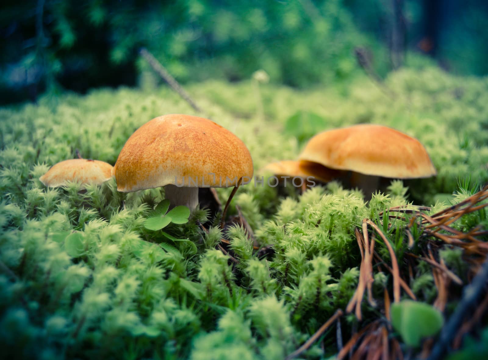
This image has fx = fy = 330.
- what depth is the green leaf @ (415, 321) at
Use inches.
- about 3.3 inches
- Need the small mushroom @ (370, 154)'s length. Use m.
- about 0.063 meters
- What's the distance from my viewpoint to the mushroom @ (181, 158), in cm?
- about 12.1 centimeters
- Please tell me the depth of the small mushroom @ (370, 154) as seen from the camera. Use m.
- about 0.158 meters
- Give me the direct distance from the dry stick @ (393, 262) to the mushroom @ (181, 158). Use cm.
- about 8.2 centimeters
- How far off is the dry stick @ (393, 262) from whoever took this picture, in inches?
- about 4.2 inches
